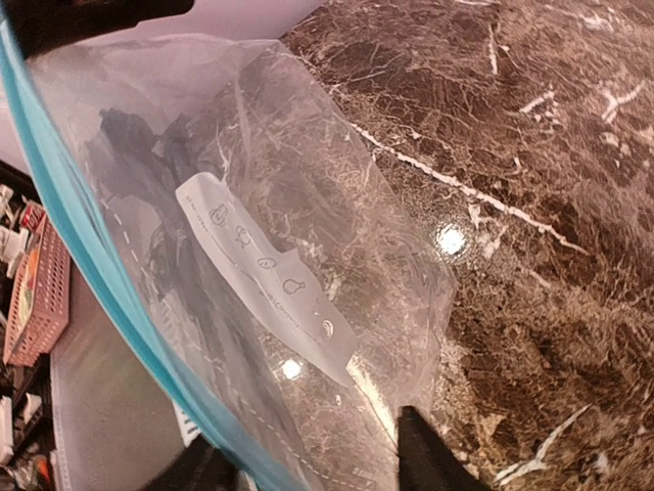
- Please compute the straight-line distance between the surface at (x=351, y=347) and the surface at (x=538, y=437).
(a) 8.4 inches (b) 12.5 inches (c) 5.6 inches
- c
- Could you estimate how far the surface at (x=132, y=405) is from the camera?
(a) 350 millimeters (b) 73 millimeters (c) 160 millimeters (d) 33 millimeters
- a
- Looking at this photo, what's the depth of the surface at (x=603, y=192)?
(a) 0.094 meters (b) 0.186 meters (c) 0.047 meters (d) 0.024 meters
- b
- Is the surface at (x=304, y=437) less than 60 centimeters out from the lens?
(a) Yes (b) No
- a
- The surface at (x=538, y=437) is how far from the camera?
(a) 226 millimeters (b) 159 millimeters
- b
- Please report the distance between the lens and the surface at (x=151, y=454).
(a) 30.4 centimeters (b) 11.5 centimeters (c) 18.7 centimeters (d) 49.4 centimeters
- a
